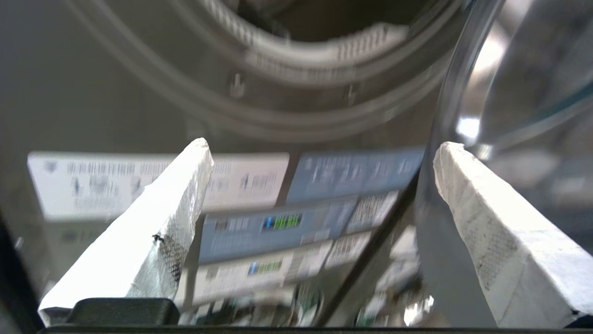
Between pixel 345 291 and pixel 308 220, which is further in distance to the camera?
pixel 345 291

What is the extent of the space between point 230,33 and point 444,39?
0.310 meters

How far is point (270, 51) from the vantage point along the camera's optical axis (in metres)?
0.338

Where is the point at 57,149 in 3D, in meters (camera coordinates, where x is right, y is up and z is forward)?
(-0.242, 0.022, 0.302)

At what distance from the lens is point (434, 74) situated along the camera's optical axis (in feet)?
1.512

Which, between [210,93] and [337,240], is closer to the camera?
[210,93]

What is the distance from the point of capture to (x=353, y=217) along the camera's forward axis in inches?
25.05

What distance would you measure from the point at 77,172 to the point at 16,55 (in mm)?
125

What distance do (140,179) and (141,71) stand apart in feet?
0.433

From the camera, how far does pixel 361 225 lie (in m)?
0.675

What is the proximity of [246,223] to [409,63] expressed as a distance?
0.352 metres

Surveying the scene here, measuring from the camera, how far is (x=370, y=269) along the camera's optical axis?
0.861 m

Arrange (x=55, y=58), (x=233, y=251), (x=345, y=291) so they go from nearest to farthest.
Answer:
(x=55, y=58) < (x=233, y=251) < (x=345, y=291)

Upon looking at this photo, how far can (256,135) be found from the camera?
391mm

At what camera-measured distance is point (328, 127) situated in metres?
0.436

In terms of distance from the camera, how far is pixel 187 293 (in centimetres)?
55.2

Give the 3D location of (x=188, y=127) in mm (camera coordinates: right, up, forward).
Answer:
(-122, 50, 344)

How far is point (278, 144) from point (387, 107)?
7.36 inches

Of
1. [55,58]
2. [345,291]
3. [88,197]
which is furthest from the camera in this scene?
[345,291]

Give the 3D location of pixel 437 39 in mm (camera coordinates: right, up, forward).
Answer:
(205, 189, 422)

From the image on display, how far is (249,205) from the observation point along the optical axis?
46.5 cm

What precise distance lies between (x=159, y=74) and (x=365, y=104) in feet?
0.922
